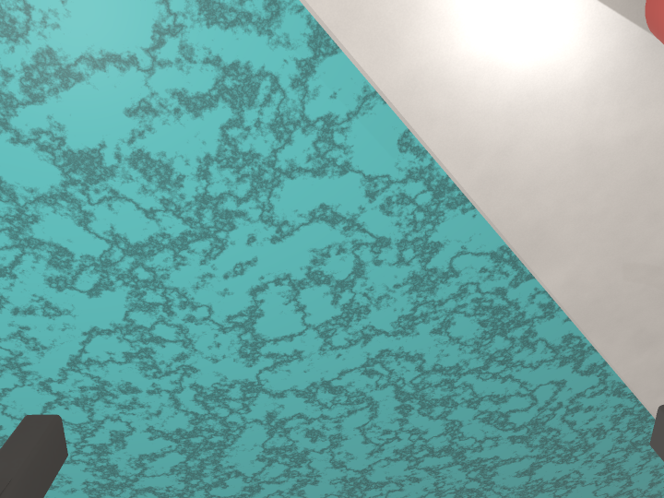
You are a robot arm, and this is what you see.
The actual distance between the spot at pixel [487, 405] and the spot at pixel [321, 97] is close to 4.6 feet.
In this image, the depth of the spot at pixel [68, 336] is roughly 5.2 feet.
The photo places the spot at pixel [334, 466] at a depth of 7.4 feet.
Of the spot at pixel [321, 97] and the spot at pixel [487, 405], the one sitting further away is the spot at pixel [487, 405].
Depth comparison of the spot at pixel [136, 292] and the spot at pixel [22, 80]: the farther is the spot at pixel [136, 292].
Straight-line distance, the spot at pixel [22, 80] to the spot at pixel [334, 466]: 5.8 feet.
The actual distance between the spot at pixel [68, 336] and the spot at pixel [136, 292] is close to 0.8 feet.
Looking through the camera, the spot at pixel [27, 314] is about 5.0 feet away.
